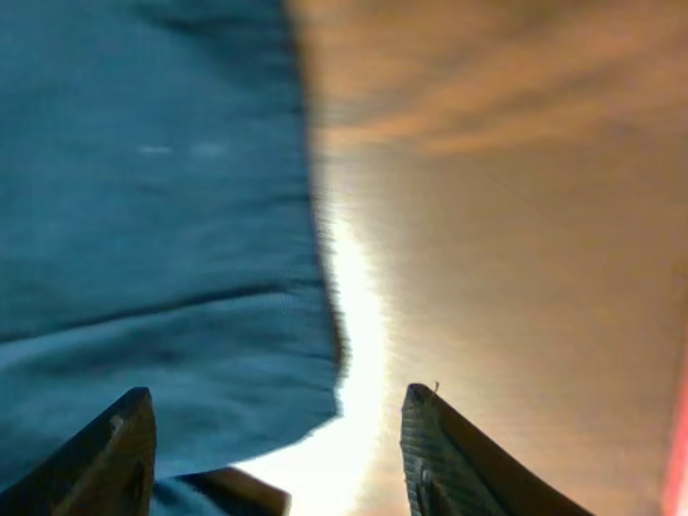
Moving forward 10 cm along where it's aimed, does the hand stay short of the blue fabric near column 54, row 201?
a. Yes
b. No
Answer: a
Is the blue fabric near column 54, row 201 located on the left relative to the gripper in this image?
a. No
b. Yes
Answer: b
